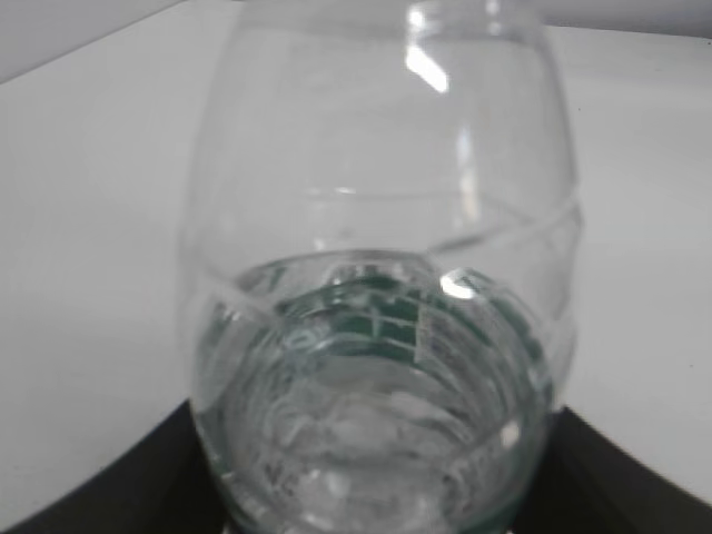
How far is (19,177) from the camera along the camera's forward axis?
0.306 meters

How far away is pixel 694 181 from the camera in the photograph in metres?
0.310

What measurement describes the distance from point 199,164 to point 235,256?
93mm

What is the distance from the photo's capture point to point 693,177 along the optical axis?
314mm

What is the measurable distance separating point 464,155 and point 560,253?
0.323 feet

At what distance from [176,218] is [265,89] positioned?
0.150m

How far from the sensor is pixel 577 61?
46.3 centimetres

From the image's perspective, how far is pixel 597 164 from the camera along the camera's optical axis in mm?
325

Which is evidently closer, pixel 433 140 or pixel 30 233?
pixel 30 233

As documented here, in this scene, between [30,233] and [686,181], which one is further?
[686,181]

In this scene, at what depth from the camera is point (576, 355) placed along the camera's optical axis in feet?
0.682

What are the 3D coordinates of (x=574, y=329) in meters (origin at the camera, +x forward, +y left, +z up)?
(0.218, -0.087, -0.032)

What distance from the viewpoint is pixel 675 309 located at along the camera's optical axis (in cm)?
22.8

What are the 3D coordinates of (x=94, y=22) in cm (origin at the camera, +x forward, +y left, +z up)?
(50.0, 23.7, 20.5)

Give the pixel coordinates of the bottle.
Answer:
(378,312)

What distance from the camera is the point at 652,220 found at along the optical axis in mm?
280

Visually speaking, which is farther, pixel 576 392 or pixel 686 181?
pixel 686 181

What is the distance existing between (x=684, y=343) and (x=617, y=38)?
0.394m
